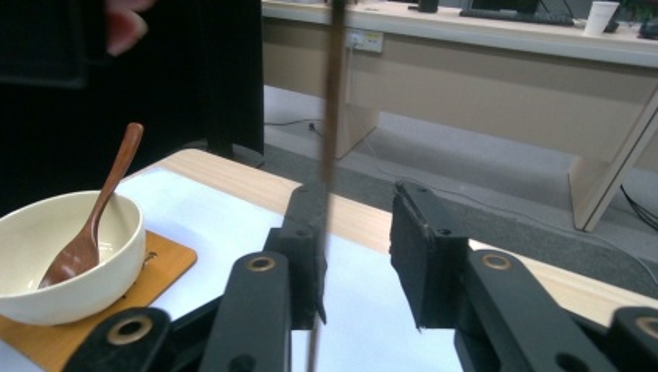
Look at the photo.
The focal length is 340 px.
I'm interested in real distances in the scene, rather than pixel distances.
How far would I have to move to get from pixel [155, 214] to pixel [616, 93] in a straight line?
~148.7 centimeters

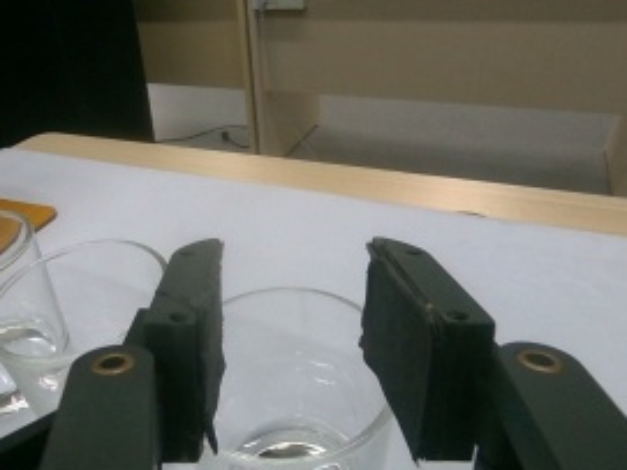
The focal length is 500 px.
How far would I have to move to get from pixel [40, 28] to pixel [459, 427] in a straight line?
~146.6 centimeters

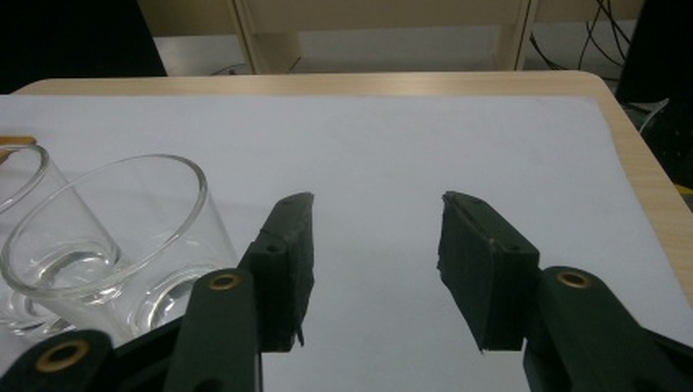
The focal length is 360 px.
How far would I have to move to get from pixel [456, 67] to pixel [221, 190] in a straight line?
~190.8 centimeters

